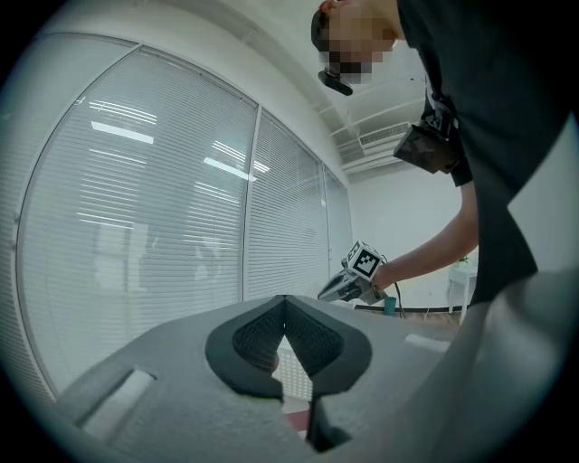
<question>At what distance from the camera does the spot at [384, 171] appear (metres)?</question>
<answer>2.352 metres</answer>
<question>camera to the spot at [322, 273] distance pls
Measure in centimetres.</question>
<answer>140.3 centimetres</answer>
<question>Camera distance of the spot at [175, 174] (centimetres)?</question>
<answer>50.4 centimetres</answer>
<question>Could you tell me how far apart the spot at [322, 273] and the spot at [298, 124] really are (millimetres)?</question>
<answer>1813 millimetres</answer>
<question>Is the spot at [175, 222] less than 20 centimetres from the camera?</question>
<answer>no</answer>
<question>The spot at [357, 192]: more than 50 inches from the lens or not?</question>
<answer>yes</answer>
